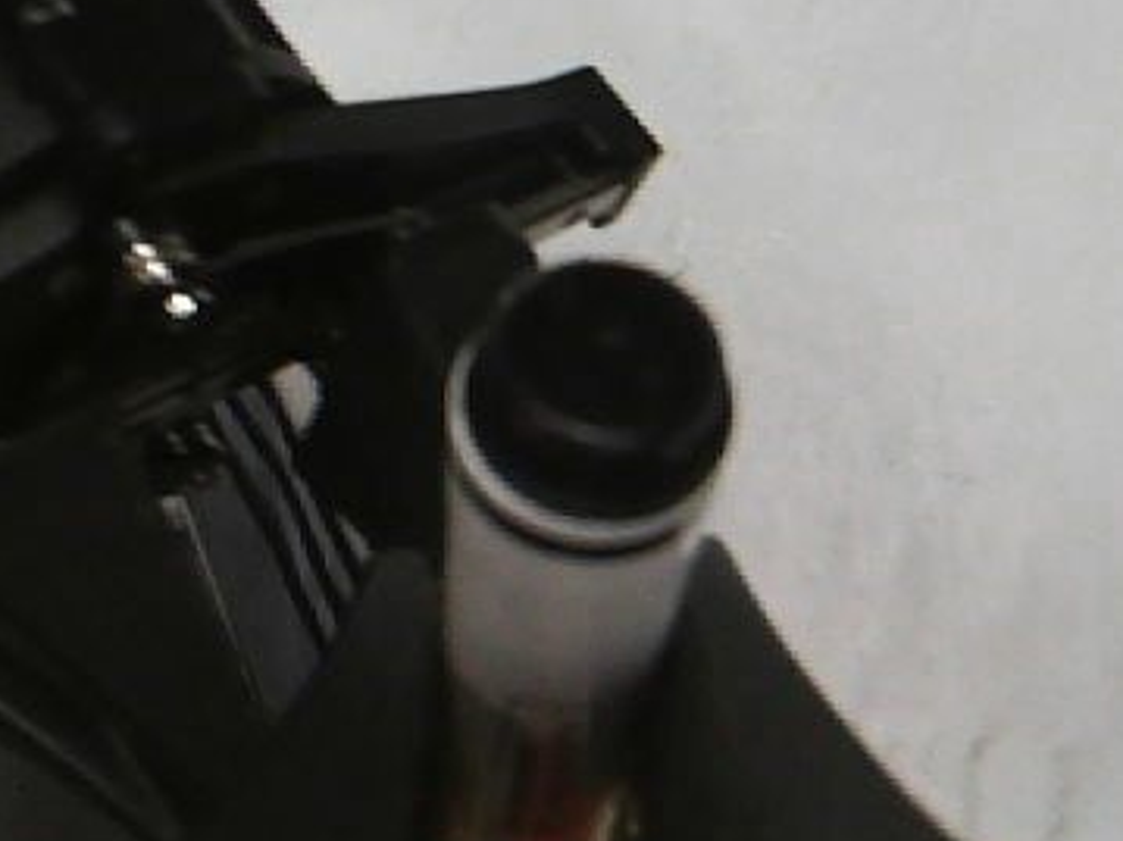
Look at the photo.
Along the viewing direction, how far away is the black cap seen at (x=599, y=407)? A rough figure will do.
3 in
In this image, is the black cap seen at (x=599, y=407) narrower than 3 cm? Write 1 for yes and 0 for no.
1
